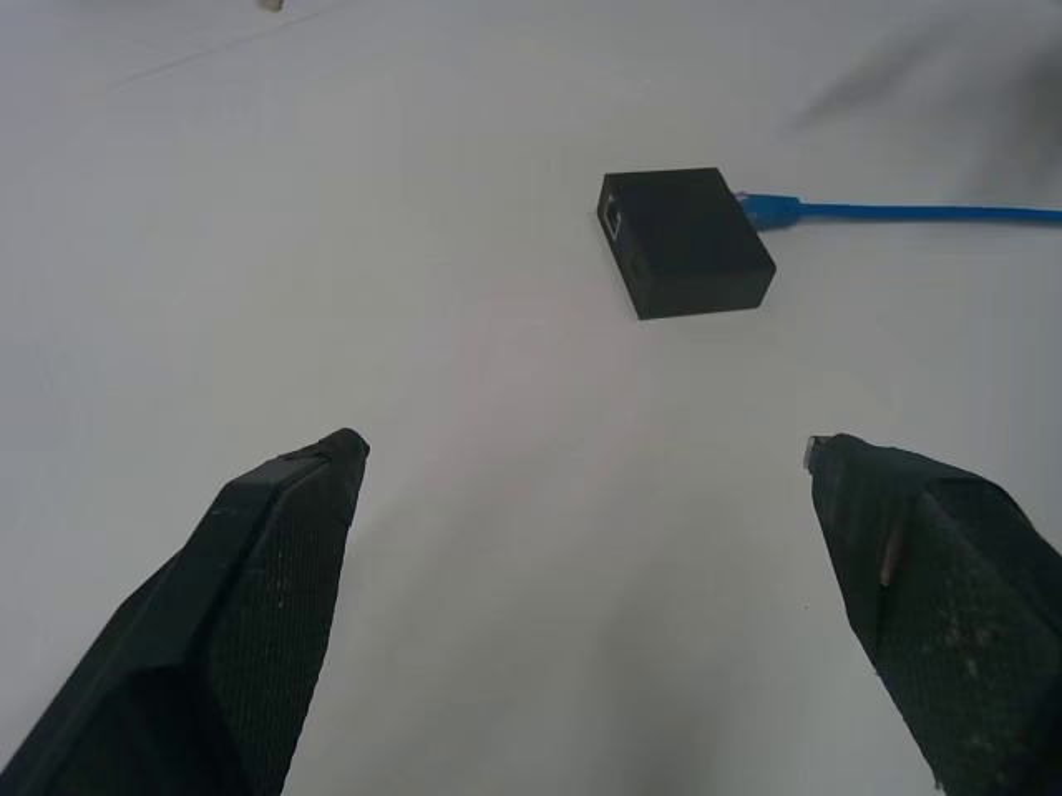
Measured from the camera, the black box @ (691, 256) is 21.3 cm away.
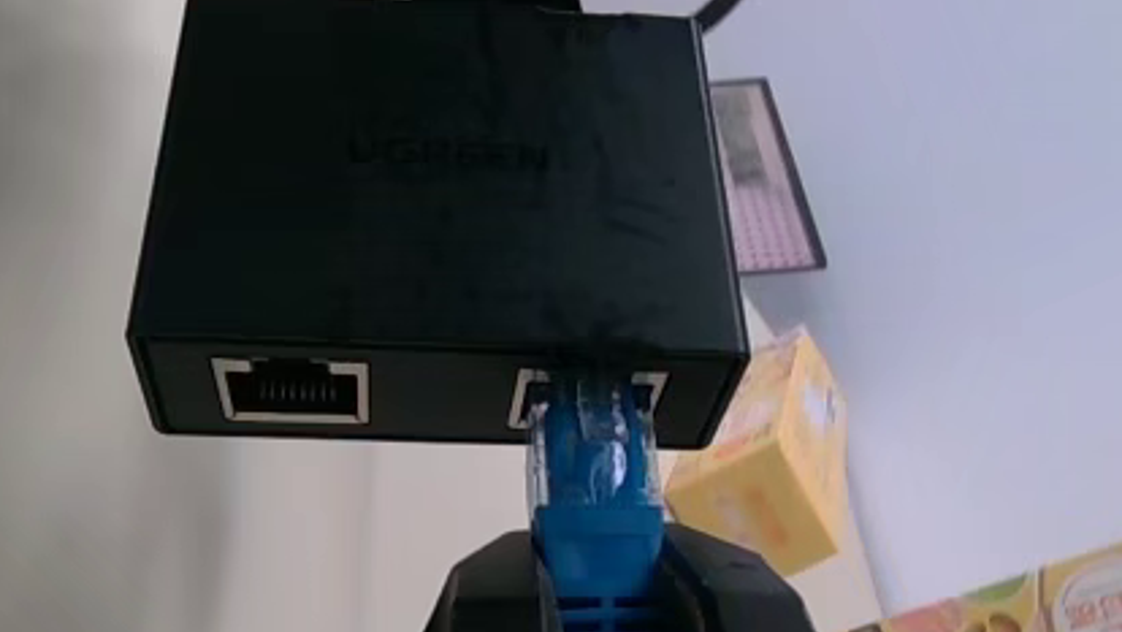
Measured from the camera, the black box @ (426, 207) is 11.5 cm away.
